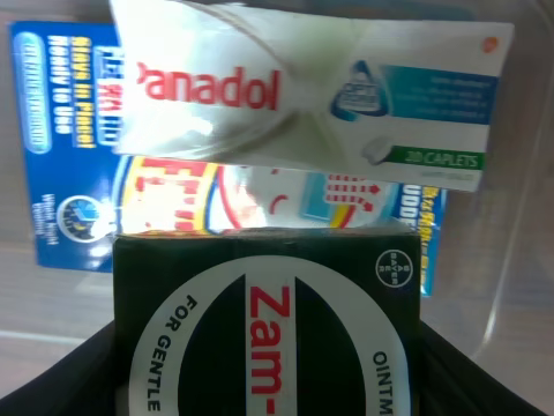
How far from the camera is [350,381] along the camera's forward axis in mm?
73

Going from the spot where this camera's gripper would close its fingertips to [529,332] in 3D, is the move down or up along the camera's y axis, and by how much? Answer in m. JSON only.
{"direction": "down", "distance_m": 0.030}

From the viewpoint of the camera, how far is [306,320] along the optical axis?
73mm

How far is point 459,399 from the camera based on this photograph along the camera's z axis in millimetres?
64

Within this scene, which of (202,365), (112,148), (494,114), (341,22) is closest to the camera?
(202,365)

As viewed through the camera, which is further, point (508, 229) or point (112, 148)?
point (508, 229)

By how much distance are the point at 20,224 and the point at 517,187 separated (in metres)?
0.249

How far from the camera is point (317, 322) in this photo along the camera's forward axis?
0.073 meters

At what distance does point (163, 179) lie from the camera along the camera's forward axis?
0.504 feet

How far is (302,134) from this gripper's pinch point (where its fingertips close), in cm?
6.4

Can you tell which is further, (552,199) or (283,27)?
(552,199)

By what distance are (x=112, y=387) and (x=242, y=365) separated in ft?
0.087

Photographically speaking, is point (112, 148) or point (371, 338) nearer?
point (371, 338)

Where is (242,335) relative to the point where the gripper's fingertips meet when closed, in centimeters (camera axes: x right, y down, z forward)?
(-0.5, -1.0, -2.3)

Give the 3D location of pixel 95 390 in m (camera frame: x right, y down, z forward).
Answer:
(-0.033, 0.033, 0.066)

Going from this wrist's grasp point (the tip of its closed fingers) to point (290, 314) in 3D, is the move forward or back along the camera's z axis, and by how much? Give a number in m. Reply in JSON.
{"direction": "back", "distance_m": 0.022}

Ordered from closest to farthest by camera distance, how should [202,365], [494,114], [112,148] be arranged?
[202,365]
[112,148]
[494,114]

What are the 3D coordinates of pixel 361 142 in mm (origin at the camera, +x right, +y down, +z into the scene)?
(27, -21, 121)

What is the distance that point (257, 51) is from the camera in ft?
0.378

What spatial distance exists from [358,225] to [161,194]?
8.3 centimetres

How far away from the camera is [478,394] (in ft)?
0.197

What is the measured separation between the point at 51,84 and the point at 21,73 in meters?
0.013

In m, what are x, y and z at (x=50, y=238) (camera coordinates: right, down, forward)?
(-0.098, 0.013, 0.159)

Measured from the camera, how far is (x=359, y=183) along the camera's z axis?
150 millimetres

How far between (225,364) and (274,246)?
2.5 cm

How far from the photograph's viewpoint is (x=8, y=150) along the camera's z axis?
18.3 cm

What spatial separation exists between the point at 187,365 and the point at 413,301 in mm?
46
